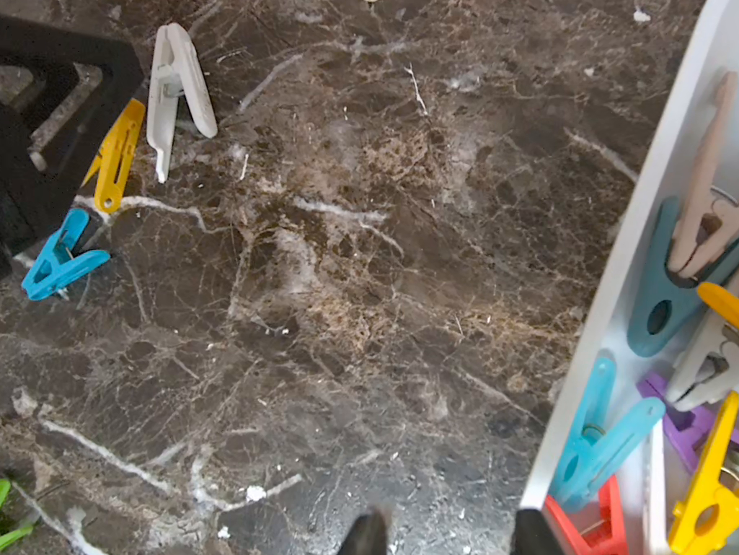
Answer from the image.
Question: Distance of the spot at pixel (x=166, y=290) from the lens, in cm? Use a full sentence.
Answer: The distance between the lens and the spot at pixel (x=166, y=290) is 26.4 cm.

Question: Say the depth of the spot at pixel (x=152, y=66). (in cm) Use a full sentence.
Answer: The depth of the spot at pixel (x=152, y=66) is 27.9 cm.

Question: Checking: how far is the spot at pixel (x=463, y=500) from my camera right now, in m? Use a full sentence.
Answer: From the lens, the spot at pixel (x=463, y=500) is about 0.206 m away.

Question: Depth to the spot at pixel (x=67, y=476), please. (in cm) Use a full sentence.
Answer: The range from the camera to the spot at pixel (x=67, y=476) is 27.5 cm.

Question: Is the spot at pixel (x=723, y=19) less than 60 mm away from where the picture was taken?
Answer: no

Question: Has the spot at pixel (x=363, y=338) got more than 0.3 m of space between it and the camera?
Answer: no

